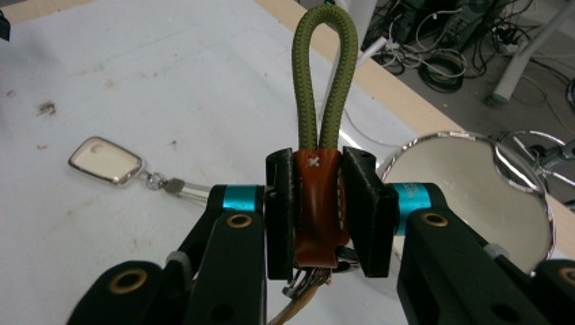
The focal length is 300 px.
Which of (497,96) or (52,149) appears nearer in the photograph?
(52,149)

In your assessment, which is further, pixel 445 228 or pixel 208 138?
pixel 208 138

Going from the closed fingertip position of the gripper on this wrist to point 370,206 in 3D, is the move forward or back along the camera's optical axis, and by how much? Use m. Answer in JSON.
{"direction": "back", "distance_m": 0.034}

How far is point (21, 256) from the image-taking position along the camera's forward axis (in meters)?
0.258

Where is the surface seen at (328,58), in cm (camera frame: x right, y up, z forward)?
(6.2, 15.4, 43.9)

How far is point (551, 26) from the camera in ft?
4.095

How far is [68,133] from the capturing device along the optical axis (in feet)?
1.071

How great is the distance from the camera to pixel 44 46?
0.391 m

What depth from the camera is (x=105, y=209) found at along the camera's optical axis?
286mm

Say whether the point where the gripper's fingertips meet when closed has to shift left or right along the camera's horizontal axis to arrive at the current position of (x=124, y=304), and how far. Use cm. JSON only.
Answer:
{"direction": "left", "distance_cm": 3.7}

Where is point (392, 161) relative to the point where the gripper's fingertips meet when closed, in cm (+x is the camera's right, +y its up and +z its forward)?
(7.7, 0.7, 12.7)

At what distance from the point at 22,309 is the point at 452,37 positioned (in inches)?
68.24

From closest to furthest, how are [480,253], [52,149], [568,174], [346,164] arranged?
[480,253] < [346,164] < [52,149] < [568,174]

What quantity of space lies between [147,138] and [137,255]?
13.1 centimetres

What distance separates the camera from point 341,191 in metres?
0.103

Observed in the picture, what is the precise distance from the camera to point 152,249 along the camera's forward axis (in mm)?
271

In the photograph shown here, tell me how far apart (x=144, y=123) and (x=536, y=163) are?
4.017 feet

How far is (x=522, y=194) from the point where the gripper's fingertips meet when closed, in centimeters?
19.3

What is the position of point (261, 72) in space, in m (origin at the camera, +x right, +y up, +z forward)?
(-0.036, 0.123, 0.405)

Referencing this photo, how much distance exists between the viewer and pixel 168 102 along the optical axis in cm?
36.2

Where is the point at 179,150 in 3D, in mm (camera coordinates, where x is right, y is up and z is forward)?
(-120, 12, 328)

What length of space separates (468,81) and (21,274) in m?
1.642

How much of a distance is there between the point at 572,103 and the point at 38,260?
1164 millimetres

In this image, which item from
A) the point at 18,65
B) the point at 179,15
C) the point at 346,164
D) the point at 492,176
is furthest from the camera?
the point at 179,15

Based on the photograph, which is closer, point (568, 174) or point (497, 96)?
point (568, 174)

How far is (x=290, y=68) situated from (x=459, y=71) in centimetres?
131.0

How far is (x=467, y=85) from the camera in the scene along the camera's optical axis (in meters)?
1.371
